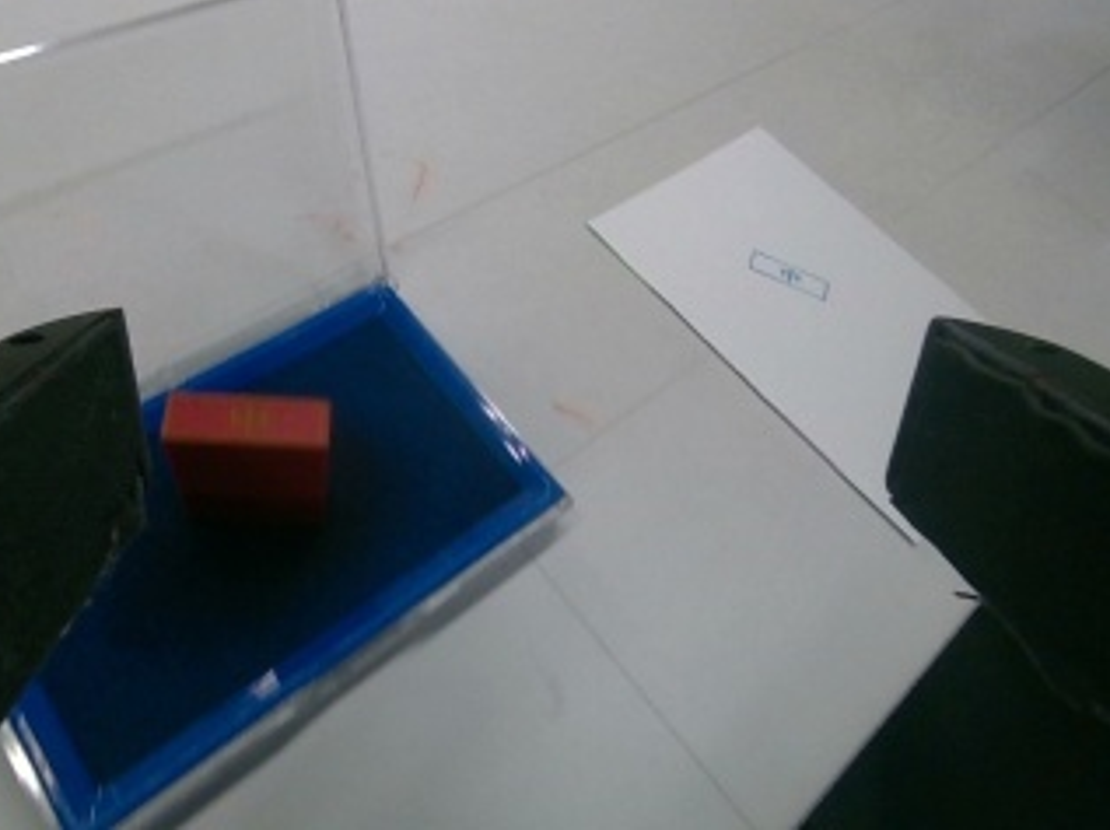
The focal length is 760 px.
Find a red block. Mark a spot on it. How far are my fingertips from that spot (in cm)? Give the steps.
Where the fingertips would meet: pixel (499, 377), depth ~ 10.8 cm
Red block: pixel (246, 443), depth ~ 14.9 cm
Forward = object depth - fingertip depth = 14.9 - 10.8 = 4.1 cm
Right of the fingertips ~ -4.8 cm
Down from the fingertips ~ 1.1 cm
Distance = sqrt(forward**2 + right**2 + down**2) = sqrt(4.1**2 + (-4.8)**2 + 1.1**2) = 6.4 cm
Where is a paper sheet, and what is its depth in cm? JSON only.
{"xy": [803, 295], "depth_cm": 27.4}
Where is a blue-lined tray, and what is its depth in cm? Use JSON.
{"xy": [236, 611], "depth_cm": 17.3}
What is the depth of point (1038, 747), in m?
0.206
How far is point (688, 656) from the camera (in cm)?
20.1
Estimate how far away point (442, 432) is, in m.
0.204
